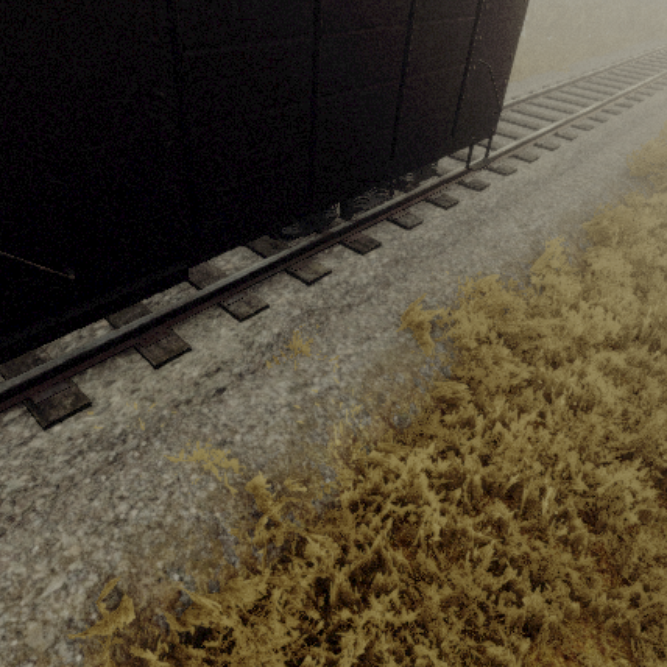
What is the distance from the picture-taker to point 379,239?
702cm

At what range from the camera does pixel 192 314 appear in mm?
5393

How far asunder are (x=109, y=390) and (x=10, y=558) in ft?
4.80

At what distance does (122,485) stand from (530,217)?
715 cm

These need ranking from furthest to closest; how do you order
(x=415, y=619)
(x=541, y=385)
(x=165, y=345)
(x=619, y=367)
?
(x=619, y=367), (x=541, y=385), (x=165, y=345), (x=415, y=619)

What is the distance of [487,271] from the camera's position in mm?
6843

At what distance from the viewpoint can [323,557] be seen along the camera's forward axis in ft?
13.2

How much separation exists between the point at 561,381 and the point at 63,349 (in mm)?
5273

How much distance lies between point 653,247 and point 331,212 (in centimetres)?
526

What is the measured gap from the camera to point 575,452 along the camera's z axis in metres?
4.52

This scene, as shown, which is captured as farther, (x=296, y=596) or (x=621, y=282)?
(x=621, y=282)

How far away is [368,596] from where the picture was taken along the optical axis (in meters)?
4.02

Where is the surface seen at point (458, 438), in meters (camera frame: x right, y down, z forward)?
(1.25, 1.03, 5.09)

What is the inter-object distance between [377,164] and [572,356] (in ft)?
10.7

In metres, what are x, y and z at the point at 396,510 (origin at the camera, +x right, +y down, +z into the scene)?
(0.52, 1.45, 4.27)

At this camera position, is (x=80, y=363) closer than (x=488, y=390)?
Yes

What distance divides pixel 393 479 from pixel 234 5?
13.0ft

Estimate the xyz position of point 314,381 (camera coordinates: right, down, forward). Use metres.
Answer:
(-0.20, 0.46, 5.07)

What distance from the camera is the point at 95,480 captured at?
13.5ft

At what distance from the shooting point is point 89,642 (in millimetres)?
3386

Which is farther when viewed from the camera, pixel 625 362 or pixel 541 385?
pixel 625 362

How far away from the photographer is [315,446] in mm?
4619

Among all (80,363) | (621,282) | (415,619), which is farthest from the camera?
(621,282)
